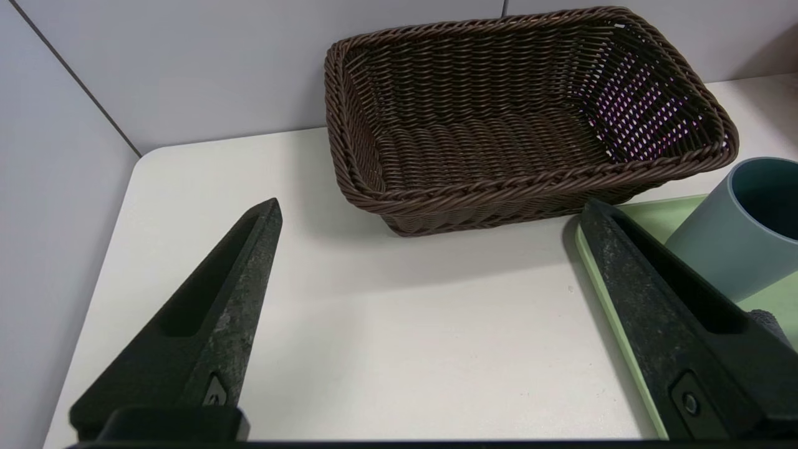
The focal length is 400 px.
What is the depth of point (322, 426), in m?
0.284
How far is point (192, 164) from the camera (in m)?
0.432
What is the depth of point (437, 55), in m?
0.382
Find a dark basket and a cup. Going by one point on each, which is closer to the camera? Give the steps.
Dark basket: at (523, 118), depth ≈ 43.5 cm
Cup: at (742, 231), depth ≈ 24.8 cm
Compare the depths: 24.8 < 43.5
Closer: cup
